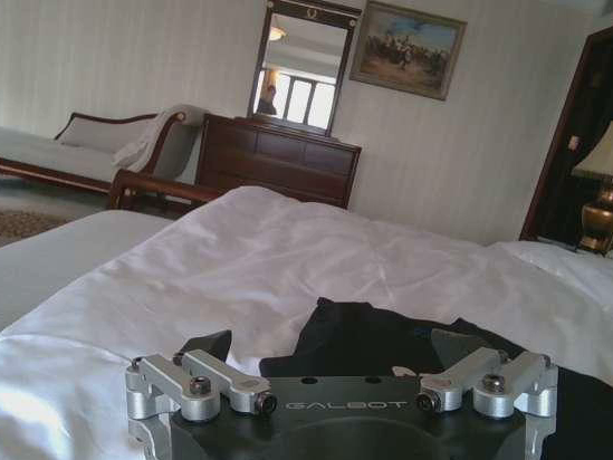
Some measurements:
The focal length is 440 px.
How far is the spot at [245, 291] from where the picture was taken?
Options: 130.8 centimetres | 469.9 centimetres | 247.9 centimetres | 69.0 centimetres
69.0 centimetres

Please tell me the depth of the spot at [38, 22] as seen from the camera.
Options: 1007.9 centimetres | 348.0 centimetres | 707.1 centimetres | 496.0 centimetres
348.0 centimetres

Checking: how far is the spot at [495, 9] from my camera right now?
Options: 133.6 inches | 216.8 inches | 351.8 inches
133.6 inches

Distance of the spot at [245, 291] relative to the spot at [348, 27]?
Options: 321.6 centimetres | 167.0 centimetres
321.6 centimetres

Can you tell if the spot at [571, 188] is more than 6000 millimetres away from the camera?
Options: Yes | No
No

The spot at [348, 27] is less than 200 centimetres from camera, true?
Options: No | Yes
No

